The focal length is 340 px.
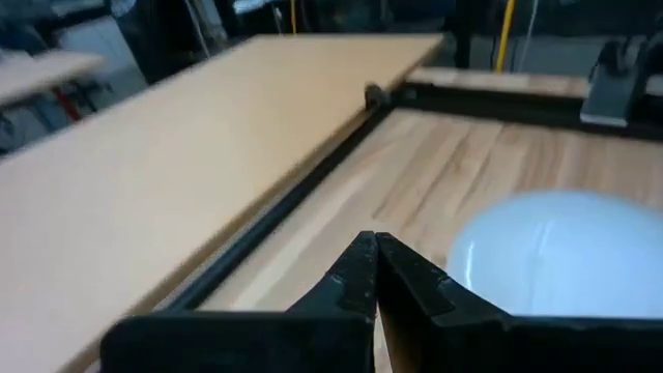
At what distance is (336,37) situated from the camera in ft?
3.333

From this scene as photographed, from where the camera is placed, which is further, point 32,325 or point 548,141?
point 548,141

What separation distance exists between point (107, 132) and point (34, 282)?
1.511 ft

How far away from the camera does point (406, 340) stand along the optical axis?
0.070 metres

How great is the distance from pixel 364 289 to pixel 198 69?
112.0 centimetres

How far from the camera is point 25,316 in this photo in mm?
378

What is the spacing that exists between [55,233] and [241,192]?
290mm

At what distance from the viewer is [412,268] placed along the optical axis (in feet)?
0.251

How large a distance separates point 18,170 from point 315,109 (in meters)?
0.643

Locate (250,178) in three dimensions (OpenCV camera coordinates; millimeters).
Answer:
(-128, -19, 512)

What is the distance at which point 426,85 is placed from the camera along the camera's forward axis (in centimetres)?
59.5

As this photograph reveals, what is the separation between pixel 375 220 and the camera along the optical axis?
39.4cm

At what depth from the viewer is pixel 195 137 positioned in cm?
66.0

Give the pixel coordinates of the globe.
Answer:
(559,254)

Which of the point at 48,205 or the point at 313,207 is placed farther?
the point at 48,205

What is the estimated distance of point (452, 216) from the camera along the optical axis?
0.378m

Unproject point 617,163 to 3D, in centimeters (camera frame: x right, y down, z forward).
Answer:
(33.3, -3.3, 38.9)

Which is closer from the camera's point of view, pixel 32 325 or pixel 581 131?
pixel 32 325
